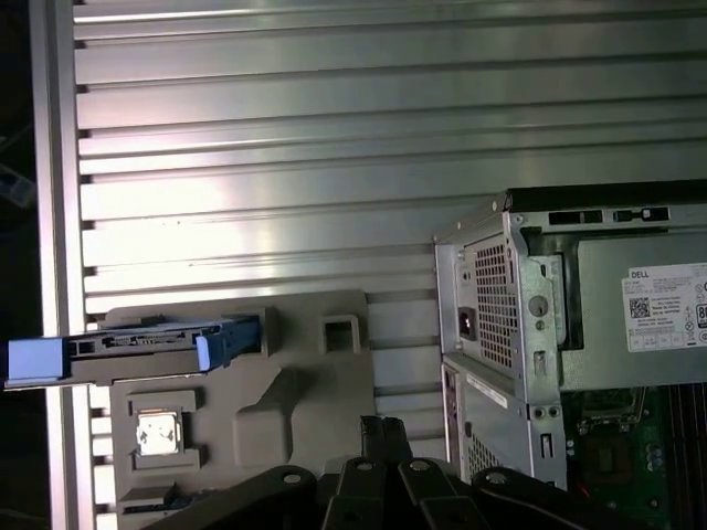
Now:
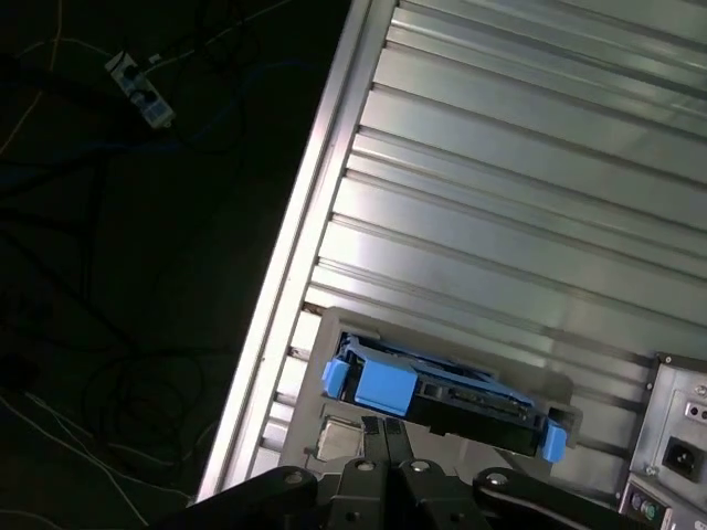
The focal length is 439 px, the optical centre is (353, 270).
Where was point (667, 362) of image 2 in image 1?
[437, 241]
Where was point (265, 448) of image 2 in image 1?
[100, 466]
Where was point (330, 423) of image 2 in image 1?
[142, 417]
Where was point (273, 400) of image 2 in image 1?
[91, 417]
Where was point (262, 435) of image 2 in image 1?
[93, 455]
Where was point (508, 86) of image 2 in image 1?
[208, 41]
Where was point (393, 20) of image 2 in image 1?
[75, 18]
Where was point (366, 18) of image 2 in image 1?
[48, 25]
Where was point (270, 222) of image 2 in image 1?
hidden
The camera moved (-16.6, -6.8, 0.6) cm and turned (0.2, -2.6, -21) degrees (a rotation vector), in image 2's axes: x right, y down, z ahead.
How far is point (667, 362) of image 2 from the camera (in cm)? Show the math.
Match in image 1: (437, 241)
Lens distortion: small
With the camera's turn undone = (437, 241) rotated by (-0.2, 2.6, 21) degrees = (462, 278)
Shift in x = 462 - 667 = -205 px
Pixels from centre = 462 - 353 = 109 px
Depth = (focal length * move right - pixels from centre * move ahead) / shift = (439 * (-16.6) - 109 * 0.6) / (-205) = (-7287.4 - 65.4) / (-205) = -7352.8 / (-205) = 35.9 cm
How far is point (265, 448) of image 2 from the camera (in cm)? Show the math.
Match in image 1: (100, 466)
Lens distortion: small
With the camera's turn undone = (100, 466) rotated by (-0.2, 2.6, 21) degrees = (74, 365)
Shift in x = 74 - 265 = -191 px
Pixels from centre = 74 - 353 = -279 px
Depth = (focal length * move right - pixels from centre * move ahead) / shift = (439 * (-16.6) - (-279) * 0.6) / (-191) = (-7287.4 - (-167.4)) / (-191) = -7120 / (-191) = 37.3 cm
